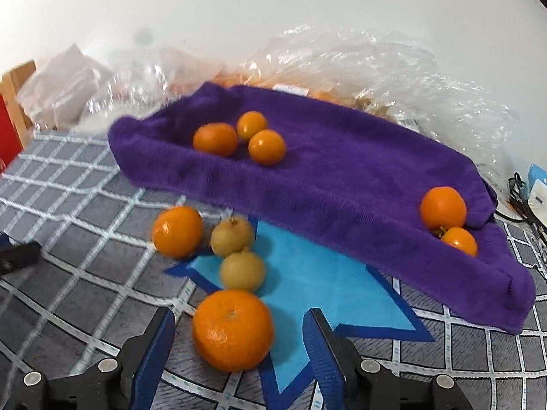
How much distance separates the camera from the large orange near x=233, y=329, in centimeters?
About 11.1 cm.
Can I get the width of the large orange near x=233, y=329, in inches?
About 1.5 in.
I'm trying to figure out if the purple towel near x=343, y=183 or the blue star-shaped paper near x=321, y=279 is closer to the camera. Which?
The blue star-shaped paper.
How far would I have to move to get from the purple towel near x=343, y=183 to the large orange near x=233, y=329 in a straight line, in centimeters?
About 17.3 cm.
